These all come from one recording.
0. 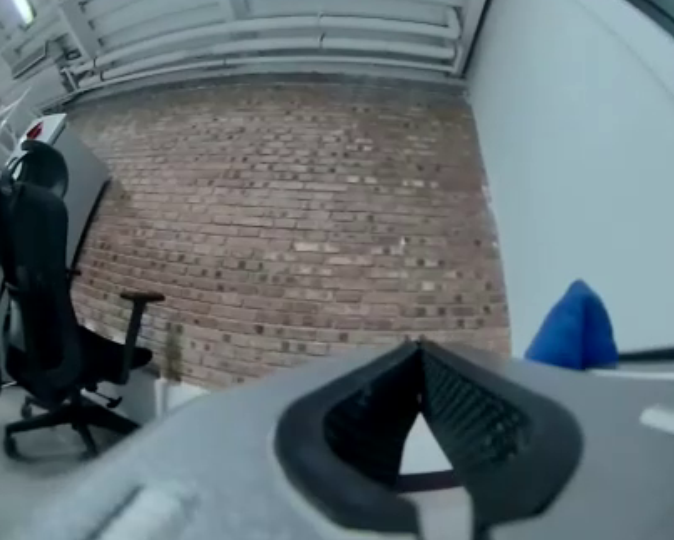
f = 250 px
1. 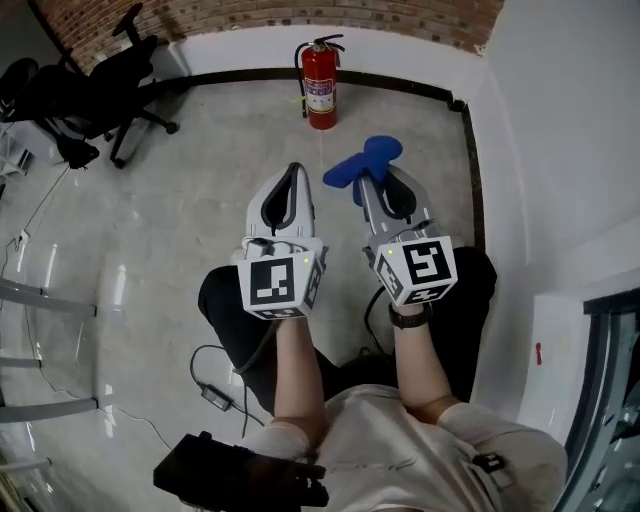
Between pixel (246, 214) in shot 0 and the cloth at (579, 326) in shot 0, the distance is 136 cm.
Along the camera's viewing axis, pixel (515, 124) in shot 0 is 85 cm out.
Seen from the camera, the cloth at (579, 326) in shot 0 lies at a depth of 11 cm.
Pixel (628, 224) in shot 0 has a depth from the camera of 36 cm.
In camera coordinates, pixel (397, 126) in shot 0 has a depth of 135 cm.
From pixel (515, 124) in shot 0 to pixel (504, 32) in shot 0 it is 62 cm.
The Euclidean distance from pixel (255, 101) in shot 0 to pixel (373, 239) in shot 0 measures 131 cm.
